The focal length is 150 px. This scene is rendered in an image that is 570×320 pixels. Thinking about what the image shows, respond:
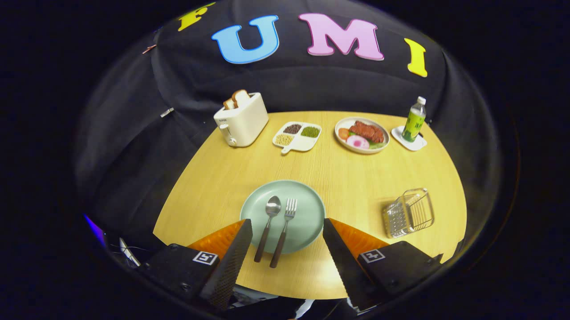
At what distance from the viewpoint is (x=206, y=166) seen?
1.661 ft

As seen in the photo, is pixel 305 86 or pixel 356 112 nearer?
pixel 305 86

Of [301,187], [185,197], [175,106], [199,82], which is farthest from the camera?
[175,106]

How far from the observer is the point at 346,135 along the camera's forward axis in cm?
48.2

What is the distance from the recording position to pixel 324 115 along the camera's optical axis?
0.638 meters

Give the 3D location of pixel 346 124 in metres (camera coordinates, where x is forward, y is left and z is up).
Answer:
(0.528, -0.229, 0.190)

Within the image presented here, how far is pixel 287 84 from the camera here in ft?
1.889

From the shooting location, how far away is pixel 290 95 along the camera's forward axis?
2.055ft

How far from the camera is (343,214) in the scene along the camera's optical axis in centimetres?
30.7

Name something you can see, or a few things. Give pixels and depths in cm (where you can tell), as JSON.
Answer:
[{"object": "wire cutlery holder", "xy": [409, 213]}, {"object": "spoon", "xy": [267, 226], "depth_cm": 30.5}, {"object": "white toaster", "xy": [243, 118], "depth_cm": 46.1}, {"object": "green bottle", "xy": [414, 119]}, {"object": "pale green plate", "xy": [307, 222], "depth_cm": 30.5}]

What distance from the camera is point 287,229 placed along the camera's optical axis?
0.985 ft

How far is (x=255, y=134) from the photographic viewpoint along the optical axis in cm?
55.6

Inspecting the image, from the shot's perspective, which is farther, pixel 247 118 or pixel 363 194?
pixel 247 118

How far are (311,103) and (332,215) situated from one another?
58.7cm

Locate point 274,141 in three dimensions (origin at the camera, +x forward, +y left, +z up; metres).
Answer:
(0.521, 0.049, 0.103)

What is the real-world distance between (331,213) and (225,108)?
1.747 feet

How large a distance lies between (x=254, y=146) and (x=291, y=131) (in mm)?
158

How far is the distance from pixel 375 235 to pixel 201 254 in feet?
1.095
